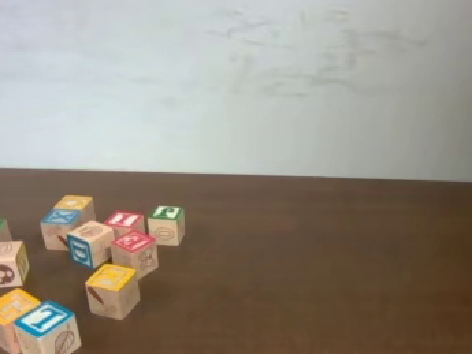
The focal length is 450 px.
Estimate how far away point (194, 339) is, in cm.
34.3
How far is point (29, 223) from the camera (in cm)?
48.4
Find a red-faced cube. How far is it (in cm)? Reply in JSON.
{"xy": [133, 248], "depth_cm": 39.6}
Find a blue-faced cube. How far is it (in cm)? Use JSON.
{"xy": [47, 334], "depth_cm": 29.8}
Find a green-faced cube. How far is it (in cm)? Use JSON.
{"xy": [166, 220], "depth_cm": 44.3}
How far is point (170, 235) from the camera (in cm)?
45.1
